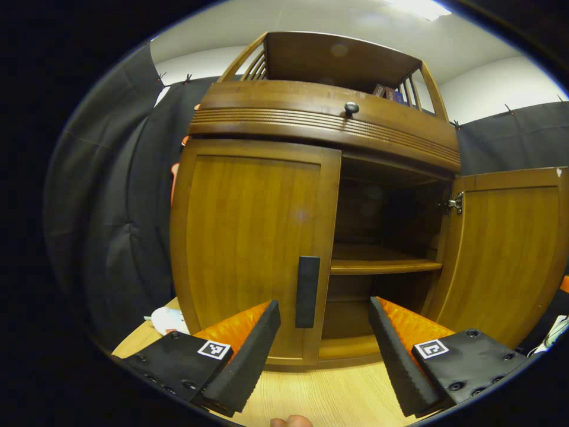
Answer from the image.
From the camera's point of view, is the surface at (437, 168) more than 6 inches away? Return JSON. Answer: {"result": true}
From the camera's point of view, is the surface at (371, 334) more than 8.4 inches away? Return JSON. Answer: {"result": true}
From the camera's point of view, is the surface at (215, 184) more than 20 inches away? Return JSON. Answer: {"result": false}
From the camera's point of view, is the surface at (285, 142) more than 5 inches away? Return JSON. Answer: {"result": true}
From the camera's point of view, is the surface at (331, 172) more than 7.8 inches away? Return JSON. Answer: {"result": true}
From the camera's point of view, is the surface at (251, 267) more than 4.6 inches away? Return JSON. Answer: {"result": true}
